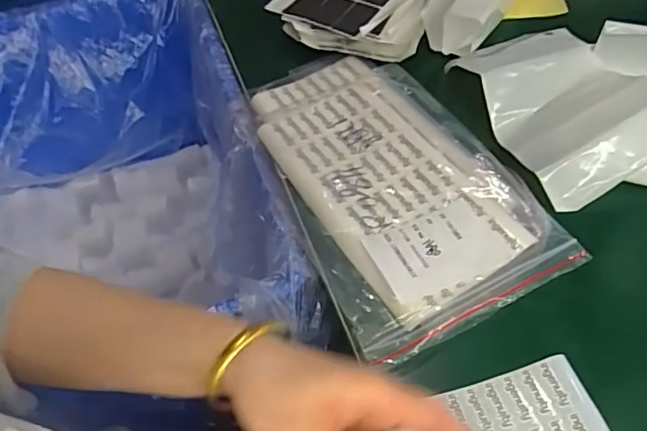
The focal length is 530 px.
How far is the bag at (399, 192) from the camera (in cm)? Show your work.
Edge pixels: (321, 59), (470, 327)
Actual span ≈ 27.9 cm
Span in the image = √((470 - 321)² + (327 - 59)²) = 307 px
Depth = focal length × actual span / span in the image = 530 × 27.9 / 307 = 48.2 cm
